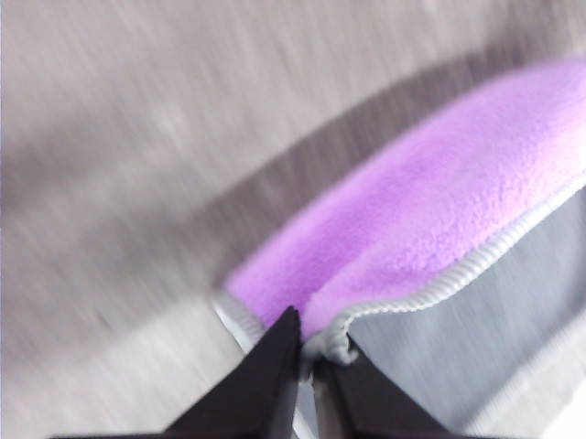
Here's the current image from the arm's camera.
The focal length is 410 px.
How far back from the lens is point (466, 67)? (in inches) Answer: 7.9 in.
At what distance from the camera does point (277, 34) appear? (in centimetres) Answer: Point (277, 34) sits about 15.2 cm away.
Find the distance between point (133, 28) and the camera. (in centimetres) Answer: Roughly 12.8 cm.
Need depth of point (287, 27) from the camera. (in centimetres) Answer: Looks like 15.3 cm.
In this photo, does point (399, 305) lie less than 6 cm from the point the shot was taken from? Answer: no
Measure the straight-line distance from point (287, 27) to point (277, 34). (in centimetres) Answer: Straight line: 0.5 cm.
